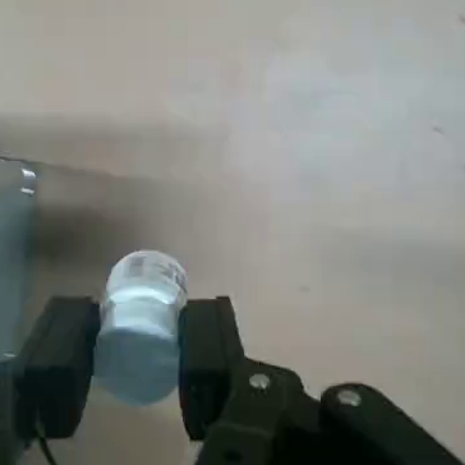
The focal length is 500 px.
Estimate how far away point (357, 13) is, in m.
0.347
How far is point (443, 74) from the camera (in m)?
0.349
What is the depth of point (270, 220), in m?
0.361
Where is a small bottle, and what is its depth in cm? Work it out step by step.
Pixel: (139, 330)
Edges: (101, 322), (178, 331)
Apparent size = √((178 − 101)² + (331 − 322)²) = 78 px
True size ≈ 2.0 cm
Distance = focal length × true size / apparent size = 500 × 2.0 / 78 = 12.8 cm
